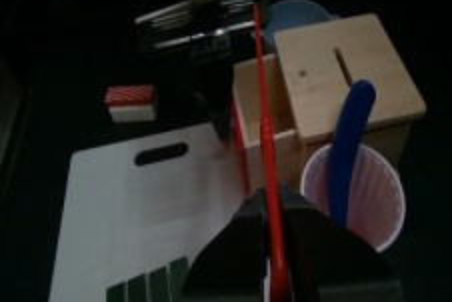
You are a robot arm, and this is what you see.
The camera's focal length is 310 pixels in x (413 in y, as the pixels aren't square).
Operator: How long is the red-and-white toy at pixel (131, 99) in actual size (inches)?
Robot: 3 in
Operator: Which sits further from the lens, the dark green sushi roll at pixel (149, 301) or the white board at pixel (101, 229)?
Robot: the white board
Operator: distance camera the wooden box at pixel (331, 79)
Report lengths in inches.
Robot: 15 in
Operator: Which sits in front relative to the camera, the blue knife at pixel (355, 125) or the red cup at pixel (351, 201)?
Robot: the blue knife
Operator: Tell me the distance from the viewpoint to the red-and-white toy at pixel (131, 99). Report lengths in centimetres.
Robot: 49 cm
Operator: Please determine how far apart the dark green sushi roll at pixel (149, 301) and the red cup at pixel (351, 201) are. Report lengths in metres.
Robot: 0.24 m
